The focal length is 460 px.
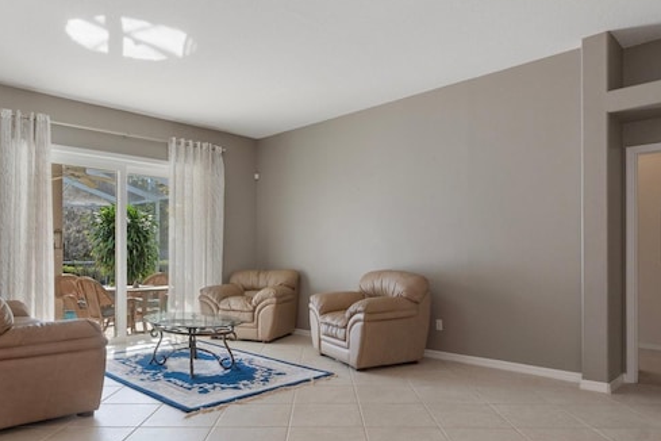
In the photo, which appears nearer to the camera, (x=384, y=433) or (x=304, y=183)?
(x=384, y=433)

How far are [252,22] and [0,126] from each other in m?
3.07

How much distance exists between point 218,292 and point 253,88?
8.78 feet

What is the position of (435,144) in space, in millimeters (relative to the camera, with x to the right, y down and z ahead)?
(1154, -832, 5161)

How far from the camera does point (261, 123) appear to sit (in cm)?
645

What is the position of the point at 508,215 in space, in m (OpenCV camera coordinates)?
(1.73, -0.04, 4.56)

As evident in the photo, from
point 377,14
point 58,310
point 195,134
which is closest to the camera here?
point 377,14

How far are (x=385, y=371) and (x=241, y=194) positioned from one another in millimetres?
3749

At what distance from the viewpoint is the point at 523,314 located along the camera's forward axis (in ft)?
14.4

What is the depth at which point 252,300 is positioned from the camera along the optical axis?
231 inches

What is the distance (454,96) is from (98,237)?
4.48 m

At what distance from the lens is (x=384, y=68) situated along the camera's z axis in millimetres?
4538

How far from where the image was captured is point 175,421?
3.04 m

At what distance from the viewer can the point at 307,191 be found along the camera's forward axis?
258 inches

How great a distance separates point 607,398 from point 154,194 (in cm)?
550

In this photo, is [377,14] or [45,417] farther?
[377,14]

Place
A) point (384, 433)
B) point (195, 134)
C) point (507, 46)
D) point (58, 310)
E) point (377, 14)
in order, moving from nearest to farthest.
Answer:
point (384, 433) < point (377, 14) < point (507, 46) < point (58, 310) < point (195, 134)

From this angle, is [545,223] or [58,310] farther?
[58,310]

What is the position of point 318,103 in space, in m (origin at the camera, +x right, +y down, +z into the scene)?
(-0.15, -1.39, 5.60)

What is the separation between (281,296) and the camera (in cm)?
593

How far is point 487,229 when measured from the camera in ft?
15.4

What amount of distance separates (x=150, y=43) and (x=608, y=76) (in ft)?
12.5

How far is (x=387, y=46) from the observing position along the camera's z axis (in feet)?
13.3
